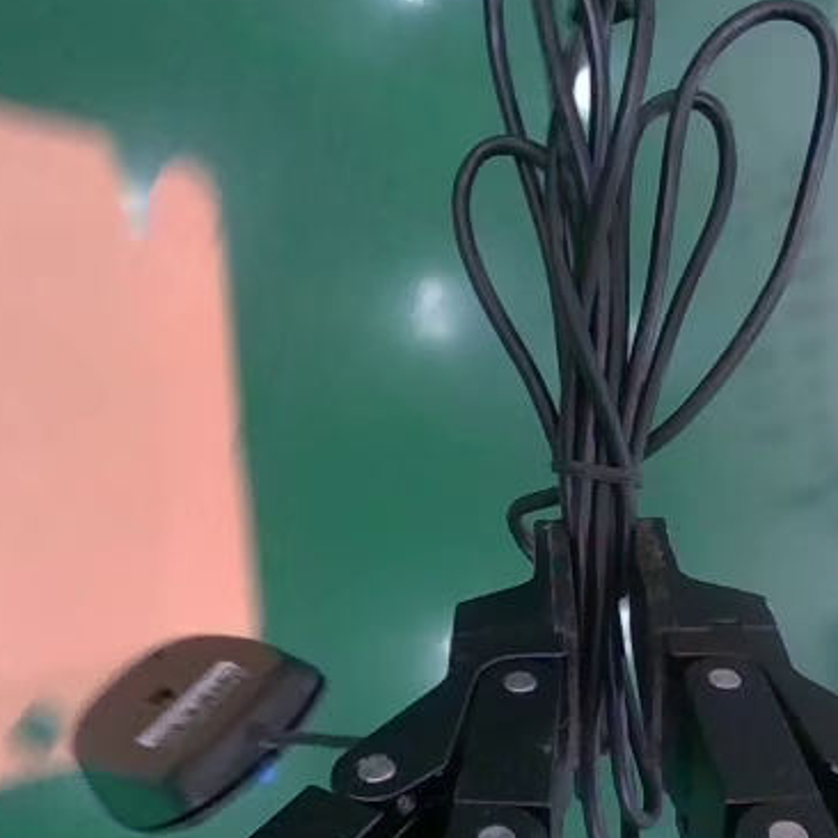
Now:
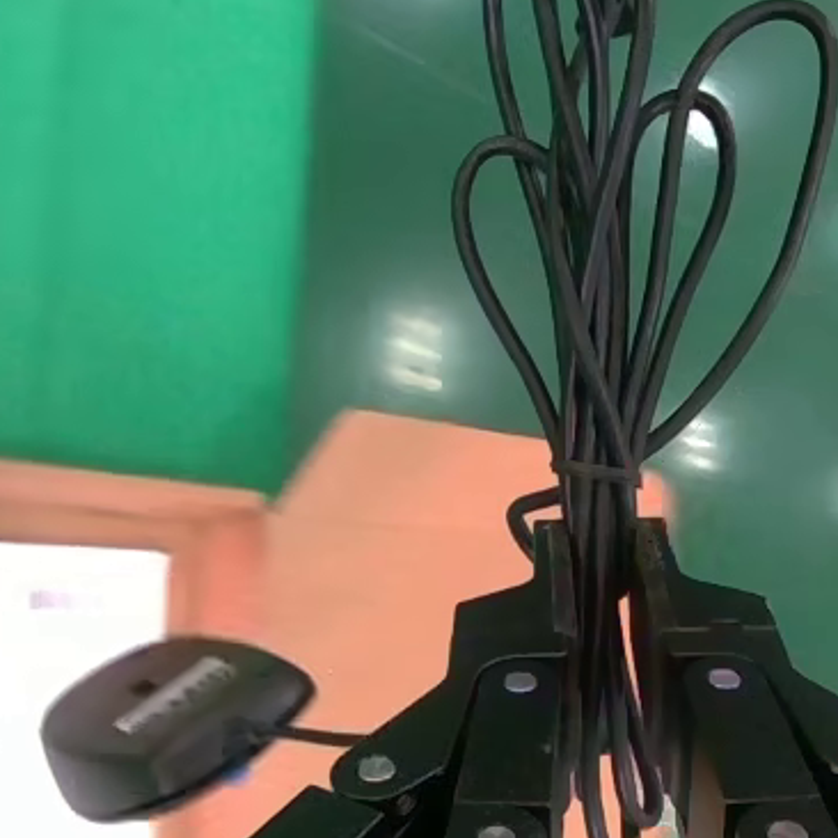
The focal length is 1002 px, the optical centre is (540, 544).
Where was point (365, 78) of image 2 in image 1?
out of view
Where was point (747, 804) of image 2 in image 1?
on the gripper
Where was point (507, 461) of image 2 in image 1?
[26, 146]
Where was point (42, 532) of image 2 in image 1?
out of view
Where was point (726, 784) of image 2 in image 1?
on the gripper
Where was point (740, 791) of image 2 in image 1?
on the gripper
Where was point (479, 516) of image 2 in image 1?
out of view
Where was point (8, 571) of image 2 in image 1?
out of view
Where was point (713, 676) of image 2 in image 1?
on the gripper
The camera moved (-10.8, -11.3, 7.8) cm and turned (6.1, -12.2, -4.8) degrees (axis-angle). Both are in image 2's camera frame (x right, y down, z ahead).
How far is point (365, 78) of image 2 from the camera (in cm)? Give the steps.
Match in image 1: out of view, so can't triangulate
Estimated depth ~ 52.1 cm
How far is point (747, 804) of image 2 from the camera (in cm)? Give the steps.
Match in image 1: it moves with the camera, so can't triangulate
Estimated depth ~ 9.3 cm
